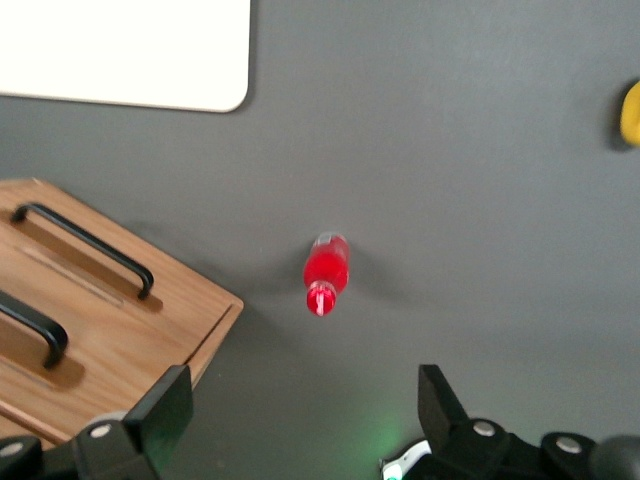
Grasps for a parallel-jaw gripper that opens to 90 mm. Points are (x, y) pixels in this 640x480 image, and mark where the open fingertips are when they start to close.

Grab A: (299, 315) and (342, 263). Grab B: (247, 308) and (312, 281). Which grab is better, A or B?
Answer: A

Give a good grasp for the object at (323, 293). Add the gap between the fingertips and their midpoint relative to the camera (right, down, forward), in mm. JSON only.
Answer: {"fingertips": [[295, 283], [350, 288]], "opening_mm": 56, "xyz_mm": [-2, 46, 391]}

